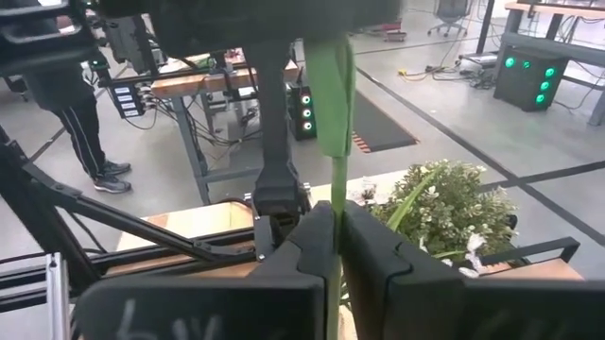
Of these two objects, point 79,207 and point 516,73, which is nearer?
point 79,207

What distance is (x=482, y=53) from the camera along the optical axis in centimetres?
405.8

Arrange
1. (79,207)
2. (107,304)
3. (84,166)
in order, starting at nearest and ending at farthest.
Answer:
1. (107,304)
2. (79,207)
3. (84,166)

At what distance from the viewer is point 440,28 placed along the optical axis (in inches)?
192.38

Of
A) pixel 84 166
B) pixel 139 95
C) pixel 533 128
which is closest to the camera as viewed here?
pixel 139 95

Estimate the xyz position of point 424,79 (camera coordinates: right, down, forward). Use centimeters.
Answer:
(161.5, -118.3, 397.8)

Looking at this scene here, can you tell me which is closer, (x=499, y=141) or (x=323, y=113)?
(x=323, y=113)

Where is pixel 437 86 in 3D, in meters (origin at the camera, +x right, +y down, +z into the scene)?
(1.671, -1.031, 3.739)

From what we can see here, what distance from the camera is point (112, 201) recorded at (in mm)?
2148

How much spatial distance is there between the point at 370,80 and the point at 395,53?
4.469ft

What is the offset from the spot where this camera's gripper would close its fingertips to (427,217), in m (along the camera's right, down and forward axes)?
(0.142, 0.039, 0.258)

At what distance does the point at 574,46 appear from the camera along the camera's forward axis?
2574 millimetres

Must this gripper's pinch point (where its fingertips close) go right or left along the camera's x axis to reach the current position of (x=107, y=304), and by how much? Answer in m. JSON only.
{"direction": "left", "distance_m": 0.033}

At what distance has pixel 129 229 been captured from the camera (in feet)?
1.581

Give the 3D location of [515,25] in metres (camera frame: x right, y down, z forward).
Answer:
(2.253, -1.518, 3.170)

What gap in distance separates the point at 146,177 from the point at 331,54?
8.527 feet

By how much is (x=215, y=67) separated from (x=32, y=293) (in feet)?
4.756

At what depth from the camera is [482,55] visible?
3975mm

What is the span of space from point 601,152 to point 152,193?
11.012ft

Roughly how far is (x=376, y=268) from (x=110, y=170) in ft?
9.093

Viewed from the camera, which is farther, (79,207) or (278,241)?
(278,241)

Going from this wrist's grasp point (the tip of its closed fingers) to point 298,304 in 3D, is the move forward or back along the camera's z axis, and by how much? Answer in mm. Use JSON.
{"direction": "back", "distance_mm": 73}

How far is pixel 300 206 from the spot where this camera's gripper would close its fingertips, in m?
0.415

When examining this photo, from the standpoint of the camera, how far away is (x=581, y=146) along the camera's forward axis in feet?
7.741

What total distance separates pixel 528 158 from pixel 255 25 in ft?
9.108

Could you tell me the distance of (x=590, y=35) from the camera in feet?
9.119

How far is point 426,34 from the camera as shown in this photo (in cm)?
494.7
